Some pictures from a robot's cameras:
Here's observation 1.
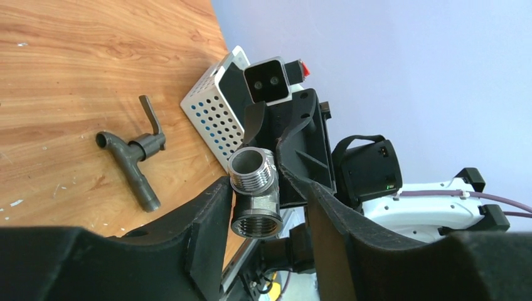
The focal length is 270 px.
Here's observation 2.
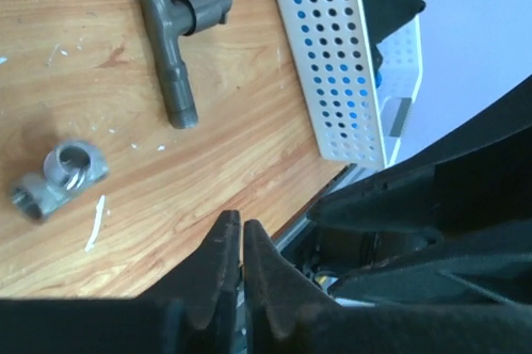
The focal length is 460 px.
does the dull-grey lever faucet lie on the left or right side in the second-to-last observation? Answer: left
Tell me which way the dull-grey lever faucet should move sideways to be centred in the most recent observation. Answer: right
